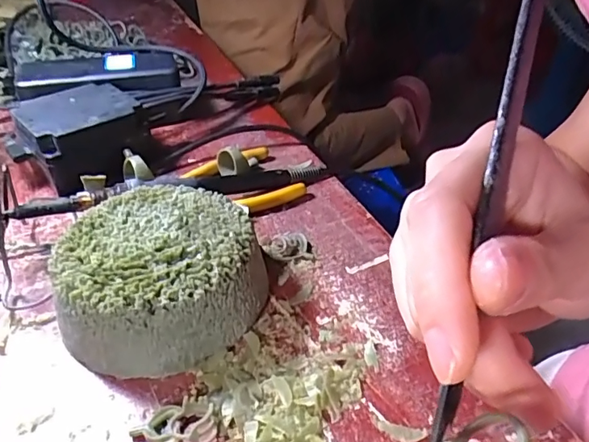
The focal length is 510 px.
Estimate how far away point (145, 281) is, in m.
0.247
